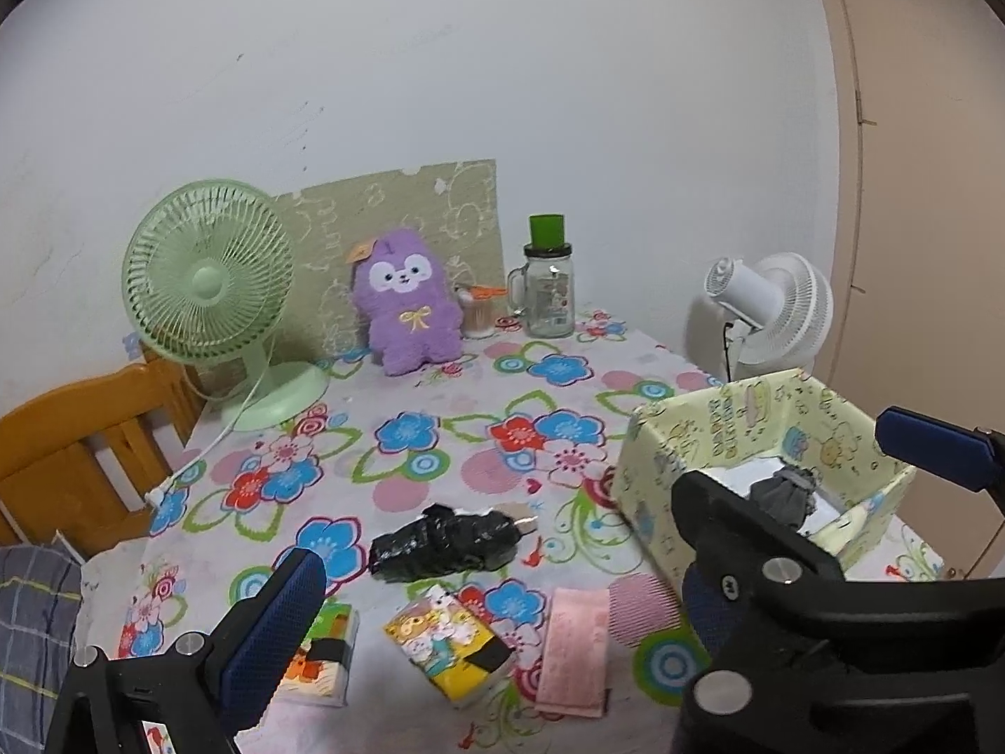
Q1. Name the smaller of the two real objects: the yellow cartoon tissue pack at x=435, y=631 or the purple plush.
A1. the yellow cartoon tissue pack

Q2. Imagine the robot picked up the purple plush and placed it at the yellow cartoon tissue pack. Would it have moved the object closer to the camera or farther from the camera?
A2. closer

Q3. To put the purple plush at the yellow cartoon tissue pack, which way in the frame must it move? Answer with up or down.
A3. down

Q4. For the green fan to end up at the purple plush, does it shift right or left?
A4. right

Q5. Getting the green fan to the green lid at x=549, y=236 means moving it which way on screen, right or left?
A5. right

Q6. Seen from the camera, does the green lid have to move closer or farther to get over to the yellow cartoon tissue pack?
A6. closer

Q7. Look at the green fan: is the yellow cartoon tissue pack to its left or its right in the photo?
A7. right

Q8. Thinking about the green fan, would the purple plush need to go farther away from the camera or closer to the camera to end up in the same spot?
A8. closer

